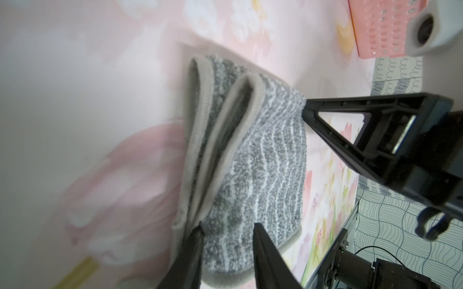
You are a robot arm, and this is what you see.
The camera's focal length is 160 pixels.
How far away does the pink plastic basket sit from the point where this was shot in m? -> The pink plastic basket has a depth from the camera of 0.264 m.
